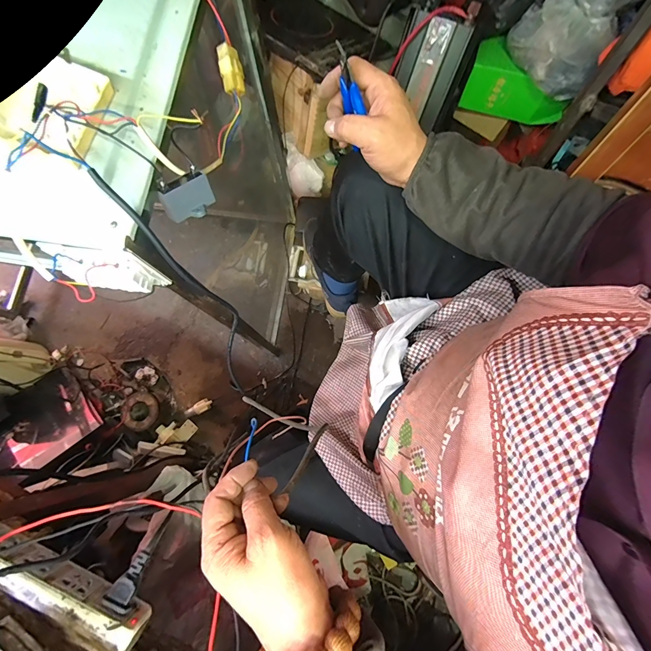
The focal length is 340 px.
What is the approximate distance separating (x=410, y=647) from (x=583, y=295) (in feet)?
3.630

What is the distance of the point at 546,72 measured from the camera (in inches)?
33.49

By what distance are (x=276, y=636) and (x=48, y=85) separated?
1.527 ft

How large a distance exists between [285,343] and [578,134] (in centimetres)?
99.1

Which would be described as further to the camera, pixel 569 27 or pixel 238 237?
pixel 238 237

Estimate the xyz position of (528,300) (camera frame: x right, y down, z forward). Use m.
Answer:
(0.160, -0.019, 0.270)

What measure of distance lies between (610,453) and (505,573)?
102 mm

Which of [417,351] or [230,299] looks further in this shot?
[230,299]

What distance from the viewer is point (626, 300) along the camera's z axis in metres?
0.192

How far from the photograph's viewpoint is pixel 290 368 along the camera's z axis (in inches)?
43.75

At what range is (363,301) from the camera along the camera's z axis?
0.970m

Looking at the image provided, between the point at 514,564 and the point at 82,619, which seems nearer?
the point at 514,564

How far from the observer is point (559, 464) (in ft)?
0.565

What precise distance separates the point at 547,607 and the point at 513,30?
121.2cm

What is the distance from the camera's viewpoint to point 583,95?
2.584 feet

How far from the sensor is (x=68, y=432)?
117.0 cm

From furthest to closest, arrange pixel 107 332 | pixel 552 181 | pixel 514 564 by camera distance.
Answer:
pixel 107 332 → pixel 552 181 → pixel 514 564

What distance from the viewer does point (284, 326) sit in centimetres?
109.1

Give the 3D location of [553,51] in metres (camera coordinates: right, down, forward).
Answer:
(0.546, -0.655, 0.825)

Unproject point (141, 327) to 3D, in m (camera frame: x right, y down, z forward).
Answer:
(-0.611, 0.005, 1.145)

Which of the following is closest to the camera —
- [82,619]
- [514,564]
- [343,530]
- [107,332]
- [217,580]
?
[514,564]

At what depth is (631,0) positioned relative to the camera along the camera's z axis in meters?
0.793

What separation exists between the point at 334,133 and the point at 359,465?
427 millimetres
